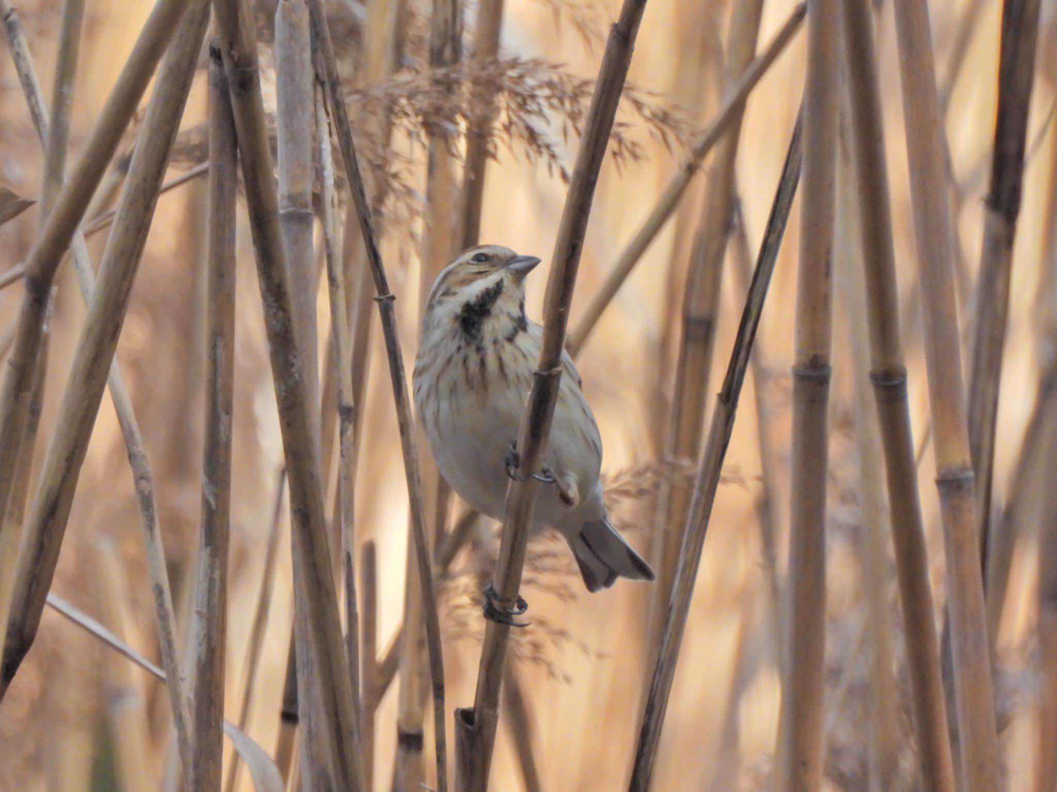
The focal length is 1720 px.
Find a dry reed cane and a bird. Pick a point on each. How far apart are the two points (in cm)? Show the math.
Dry reed cane: pixel (341, 399), depth ~ 42.9 cm
Bird: pixel (495, 403), depth ~ 51.9 cm
Difference across the image ~ 3.7 cm
Depth difference = 51.9 - 42.9 = 9.0 cm
Straight-line distance = sqrt(difference across the image**2 + depth difference**2) = sqrt(3.7**2 + 9.0**2) = 9.7 cm
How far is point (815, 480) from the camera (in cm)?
41.6
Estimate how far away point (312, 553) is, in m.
0.376
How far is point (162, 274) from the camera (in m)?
0.647
